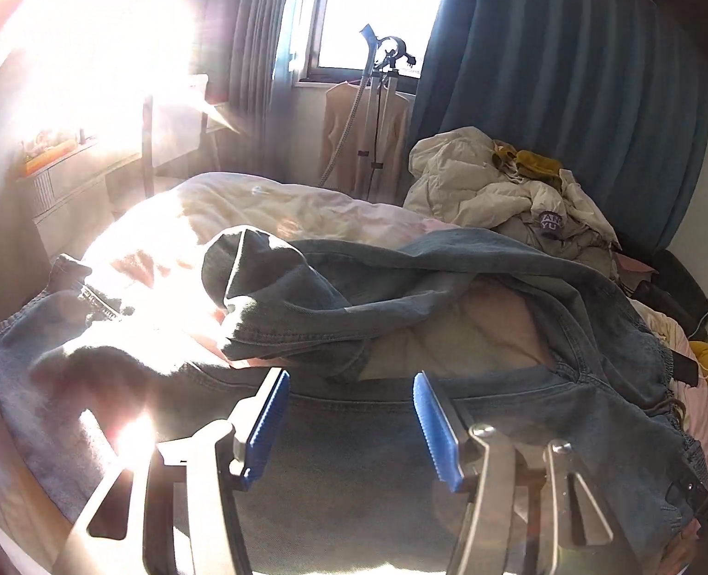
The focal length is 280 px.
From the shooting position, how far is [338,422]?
19.5 centimetres

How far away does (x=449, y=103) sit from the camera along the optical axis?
3.372 feet

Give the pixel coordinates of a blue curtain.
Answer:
(557, 89)

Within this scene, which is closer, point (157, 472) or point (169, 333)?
point (157, 472)

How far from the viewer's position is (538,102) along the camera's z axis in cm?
87.2

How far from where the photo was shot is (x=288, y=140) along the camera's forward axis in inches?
55.69

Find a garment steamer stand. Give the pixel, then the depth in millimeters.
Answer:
(378, 108), 990 millimeters

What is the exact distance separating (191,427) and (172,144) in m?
1.087

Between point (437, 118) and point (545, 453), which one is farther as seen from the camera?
point (437, 118)

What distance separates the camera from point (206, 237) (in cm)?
34.2

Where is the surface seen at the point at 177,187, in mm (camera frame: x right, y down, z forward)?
(-329, -191, 429)

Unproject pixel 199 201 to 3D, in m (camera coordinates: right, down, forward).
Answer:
(-0.247, -0.141, 0.391)

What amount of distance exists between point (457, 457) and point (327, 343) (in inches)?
6.62

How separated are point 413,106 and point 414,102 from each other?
3.0cm

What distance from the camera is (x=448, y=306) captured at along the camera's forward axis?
0.316 m

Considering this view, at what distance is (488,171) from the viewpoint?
2.872 ft

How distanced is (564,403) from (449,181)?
0.785 metres

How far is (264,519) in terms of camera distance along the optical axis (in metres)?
0.127

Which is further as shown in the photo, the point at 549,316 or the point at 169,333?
the point at 549,316
